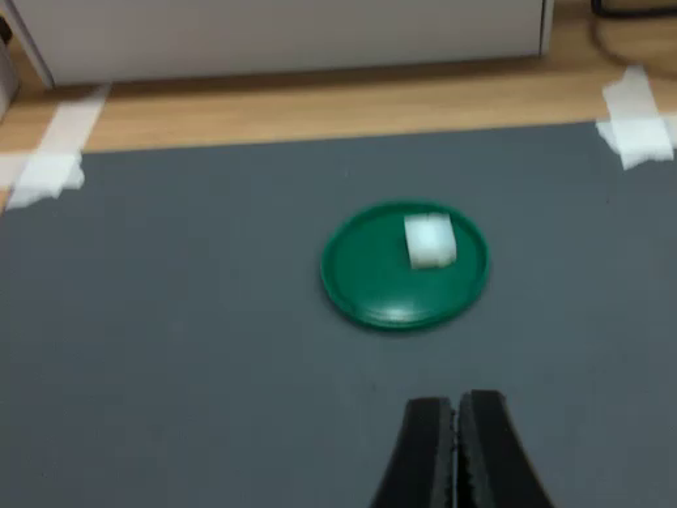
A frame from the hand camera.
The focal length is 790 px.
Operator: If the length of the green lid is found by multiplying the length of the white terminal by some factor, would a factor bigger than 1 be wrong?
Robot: No
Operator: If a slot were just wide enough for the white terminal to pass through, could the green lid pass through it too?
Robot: No
